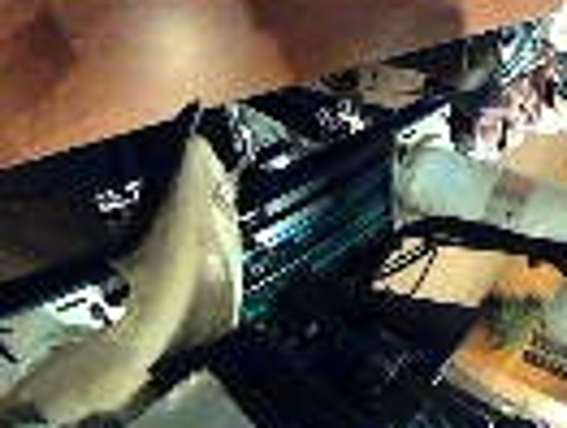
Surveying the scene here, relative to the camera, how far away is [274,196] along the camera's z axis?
0.325 m

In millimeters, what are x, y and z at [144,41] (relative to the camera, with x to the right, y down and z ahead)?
(-76, -82, 150)

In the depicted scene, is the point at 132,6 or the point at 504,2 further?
the point at 504,2

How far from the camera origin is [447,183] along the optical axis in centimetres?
37.2

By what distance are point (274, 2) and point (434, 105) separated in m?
0.319

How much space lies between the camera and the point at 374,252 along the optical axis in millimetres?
464

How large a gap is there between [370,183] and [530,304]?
182.78 inches

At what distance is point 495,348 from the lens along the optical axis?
3828 millimetres

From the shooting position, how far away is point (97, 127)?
0.531 ft

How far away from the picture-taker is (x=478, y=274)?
333.9 centimetres

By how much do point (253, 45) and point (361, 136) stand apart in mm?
225

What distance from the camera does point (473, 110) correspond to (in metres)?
0.699

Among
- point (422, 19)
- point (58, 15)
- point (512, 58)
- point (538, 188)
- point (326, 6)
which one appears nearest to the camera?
point (58, 15)

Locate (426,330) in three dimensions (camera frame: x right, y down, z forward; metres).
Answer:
(0.159, 0.150, 0.382)

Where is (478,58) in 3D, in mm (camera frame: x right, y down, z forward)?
(463, -342, 625)

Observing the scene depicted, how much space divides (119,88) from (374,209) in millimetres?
337

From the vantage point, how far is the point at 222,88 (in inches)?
7.33

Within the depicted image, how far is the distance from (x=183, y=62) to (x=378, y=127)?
27.7 cm

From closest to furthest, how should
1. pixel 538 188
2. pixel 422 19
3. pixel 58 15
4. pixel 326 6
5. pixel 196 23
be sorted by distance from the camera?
pixel 58 15 < pixel 196 23 < pixel 326 6 < pixel 422 19 < pixel 538 188

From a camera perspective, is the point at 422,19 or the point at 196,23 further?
the point at 422,19

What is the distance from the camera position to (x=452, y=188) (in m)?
0.367

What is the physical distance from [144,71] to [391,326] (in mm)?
397

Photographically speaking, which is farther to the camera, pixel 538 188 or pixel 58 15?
pixel 538 188
